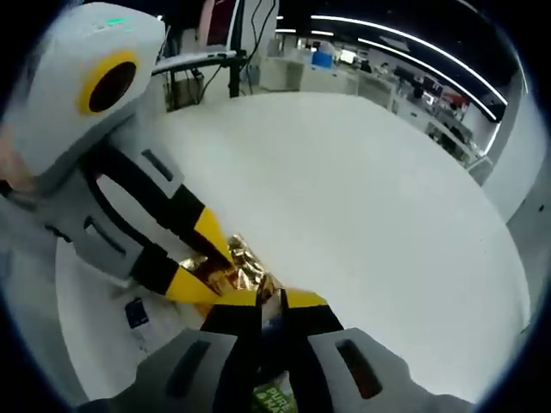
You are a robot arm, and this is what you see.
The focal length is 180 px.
Seen from the camera, point <259, 69> lies at a depth of 262.6 centimetres.
The distance between the lens and the small dark label @ <136, 313> is 9.7 centimetres.
The distance of the small dark label @ <136, 313> from the worktop @ <362, 197> is about 27.2 centimetres.
Along the camera's viewing axis, the worktop @ <362, 197> is 21.5 centimetres out.
Of the gold foil wrapper @ <239, 262> and point <337, 233>, the one nearer the lens is the gold foil wrapper @ <239, 262>.
